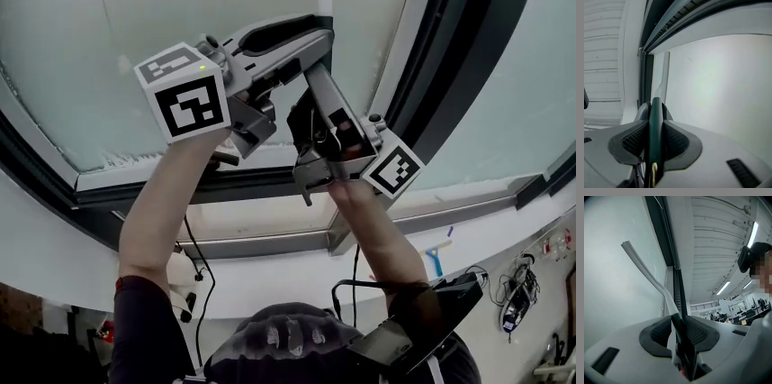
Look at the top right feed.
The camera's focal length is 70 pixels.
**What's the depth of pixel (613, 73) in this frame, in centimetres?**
About 94.2 centimetres.

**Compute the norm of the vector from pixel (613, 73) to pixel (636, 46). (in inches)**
Best guess: 30.9 inches.

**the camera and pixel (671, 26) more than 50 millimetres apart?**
Yep

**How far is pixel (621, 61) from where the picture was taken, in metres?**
It's roughly 0.826 metres from the lens.

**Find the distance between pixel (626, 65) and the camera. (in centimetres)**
Estimated at 89.0 centimetres.

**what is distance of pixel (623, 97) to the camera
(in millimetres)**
Around 1115 millimetres.

